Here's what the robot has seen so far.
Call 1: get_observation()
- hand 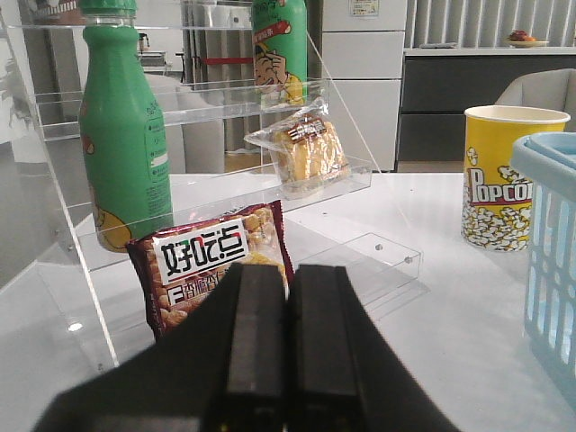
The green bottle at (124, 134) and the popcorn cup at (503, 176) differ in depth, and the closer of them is the green bottle.
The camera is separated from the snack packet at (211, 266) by 14 inches.
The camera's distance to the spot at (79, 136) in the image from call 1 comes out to 15 inches.
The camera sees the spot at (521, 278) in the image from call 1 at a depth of 21 inches.
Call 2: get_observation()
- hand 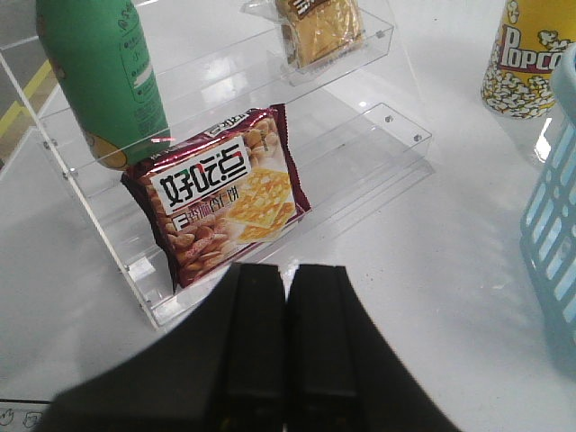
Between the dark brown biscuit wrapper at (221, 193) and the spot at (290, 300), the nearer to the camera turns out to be the spot at (290, 300).
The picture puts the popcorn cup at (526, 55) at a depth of 19 inches.
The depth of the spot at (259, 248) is 16 inches.
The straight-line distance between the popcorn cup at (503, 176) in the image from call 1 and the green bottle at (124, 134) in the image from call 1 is 17 inches.
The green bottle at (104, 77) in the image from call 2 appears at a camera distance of 12 inches.
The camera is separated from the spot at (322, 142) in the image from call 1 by 20 inches.
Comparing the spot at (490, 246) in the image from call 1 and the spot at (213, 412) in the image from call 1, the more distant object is the spot at (490, 246) in the image from call 1.
